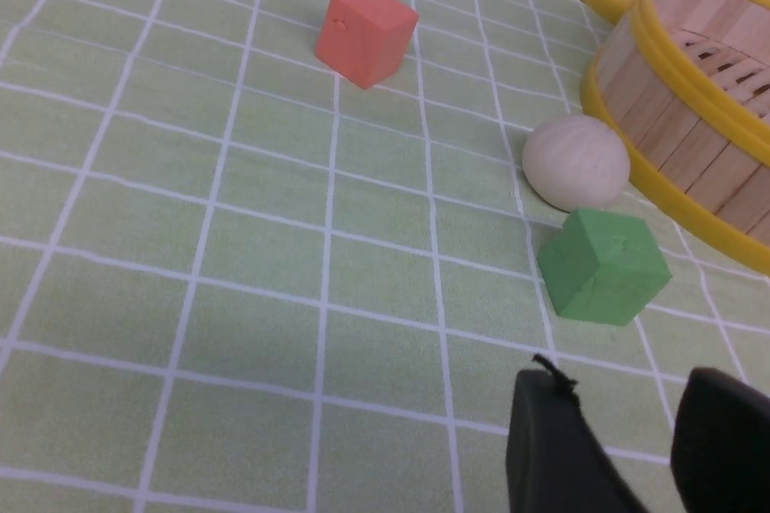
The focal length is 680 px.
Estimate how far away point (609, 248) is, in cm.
28.0
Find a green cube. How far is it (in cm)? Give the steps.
Pixel: (603, 265)
Endpoints: (556, 313), (644, 222)
Size in pixels = √((644 - 556)² + (313 - 222)²) = 127 px
True size ≈ 5.5 cm
Distance = focal length · true size / size in pixels = 680 · 5.5 / 127 = 29.4 cm
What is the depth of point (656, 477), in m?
0.256
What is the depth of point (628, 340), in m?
0.301
